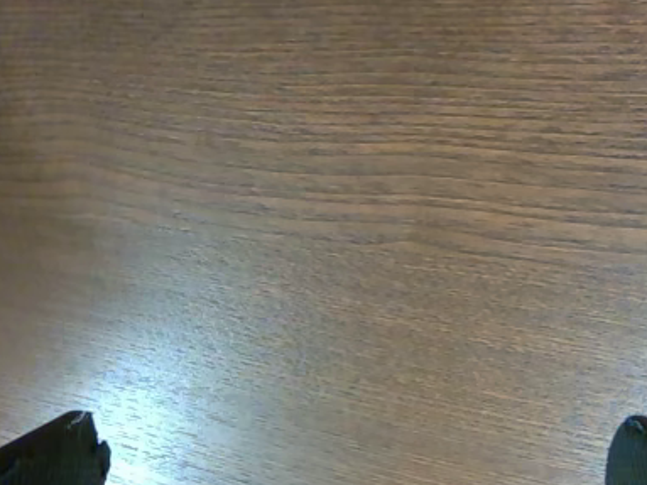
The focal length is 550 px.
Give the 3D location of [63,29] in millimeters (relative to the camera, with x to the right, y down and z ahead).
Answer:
(-106, -87, 229)

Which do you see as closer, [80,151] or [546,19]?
[546,19]

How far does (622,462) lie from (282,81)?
0.16 metres

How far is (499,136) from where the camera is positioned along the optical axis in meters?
0.17

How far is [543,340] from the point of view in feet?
0.60

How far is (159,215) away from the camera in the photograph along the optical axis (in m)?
0.23

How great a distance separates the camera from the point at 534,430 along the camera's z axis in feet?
0.63

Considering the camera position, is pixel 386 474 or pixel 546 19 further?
pixel 386 474

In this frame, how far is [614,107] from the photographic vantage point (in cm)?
15.8

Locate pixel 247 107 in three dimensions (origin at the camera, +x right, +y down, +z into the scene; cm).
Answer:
(-2.8, -5.0, 20.5)

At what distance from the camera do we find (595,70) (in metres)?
0.16

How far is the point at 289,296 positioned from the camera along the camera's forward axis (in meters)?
0.22

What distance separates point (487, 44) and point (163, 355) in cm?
18.7

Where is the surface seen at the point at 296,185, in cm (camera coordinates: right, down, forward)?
(-1.0, -2.1, 20.5)

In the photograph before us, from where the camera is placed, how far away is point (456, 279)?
189 mm

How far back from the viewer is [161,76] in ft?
0.71

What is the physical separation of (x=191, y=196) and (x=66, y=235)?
0.241 feet

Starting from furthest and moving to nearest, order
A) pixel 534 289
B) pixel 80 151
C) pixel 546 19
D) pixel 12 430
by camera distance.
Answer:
pixel 12 430 > pixel 80 151 > pixel 534 289 > pixel 546 19

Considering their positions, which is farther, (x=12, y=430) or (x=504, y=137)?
(x=12, y=430)

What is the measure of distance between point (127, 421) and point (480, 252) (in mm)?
192

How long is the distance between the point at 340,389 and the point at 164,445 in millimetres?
102

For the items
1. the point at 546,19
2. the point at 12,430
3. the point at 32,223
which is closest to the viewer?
the point at 546,19

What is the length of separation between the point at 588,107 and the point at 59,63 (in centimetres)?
20.6
